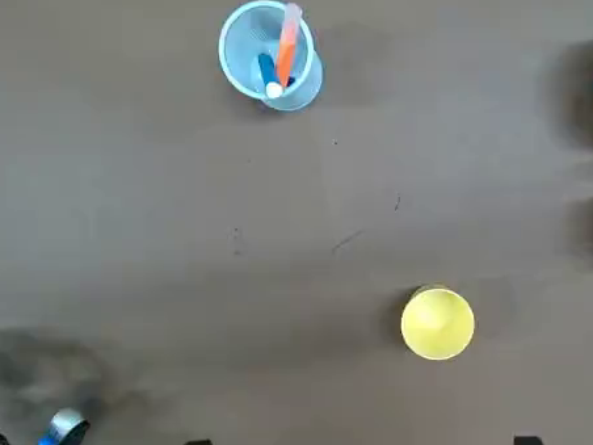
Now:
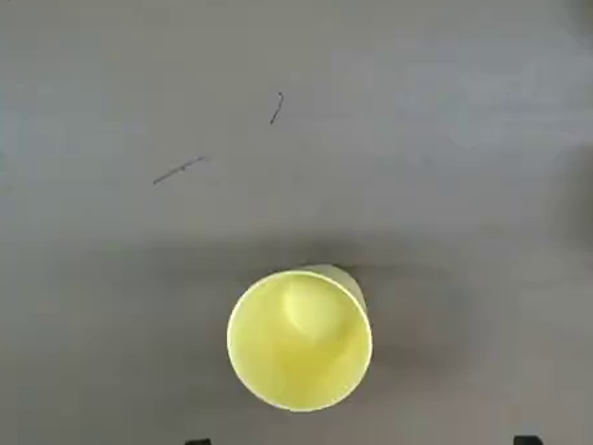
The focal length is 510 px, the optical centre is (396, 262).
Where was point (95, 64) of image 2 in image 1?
[296, 189]
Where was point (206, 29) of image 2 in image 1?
[356, 164]
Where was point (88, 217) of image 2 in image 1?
[296, 272]
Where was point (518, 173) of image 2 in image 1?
[534, 221]
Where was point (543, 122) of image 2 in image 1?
[544, 192]
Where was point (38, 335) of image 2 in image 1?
[271, 342]
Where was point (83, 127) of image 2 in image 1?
[291, 224]
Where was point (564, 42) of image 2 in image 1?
[551, 148]
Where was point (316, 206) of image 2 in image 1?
[424, 252]
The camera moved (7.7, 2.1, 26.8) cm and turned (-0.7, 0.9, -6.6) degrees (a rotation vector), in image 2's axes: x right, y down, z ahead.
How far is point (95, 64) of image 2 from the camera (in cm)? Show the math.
In image 1: (296, 189)
Lens distortion: small
Without the rotation = (296, 189) rotated by (0.7, -0.9, 6.6) degrees = (297, 171)
Parallax in x = 297 - 95 = 202 px
Pixels from centre = 297 - 396 = -99 px
Depth = (focal length * move right - pixels from centre * move ahead) / parallax = (510 * 7.7 - (-99) * 26.8) / 202 = (3927 - (-2653.2)) / 202 = 6580.2 / 202 = 32.6 cm
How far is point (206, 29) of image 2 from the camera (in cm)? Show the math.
In image 1: (356, 164)
Lens distortion: small
Without the rotation = (356, 164) rotated by (0.7, -0.9, 6.6) degrees = (360, 153)
Parallax in x = 360 - 206 = 154 px
Pixels from centre = 360 - 396 = -36 px
Depth = (focal length * move right - pixels from centre * move ahead) / parallax = (510 * 7.7 - (-36) * 26.8) / 154 = (3927 - (-964.8)) / 154 = 4891.8 / 154 = 31.8 cm
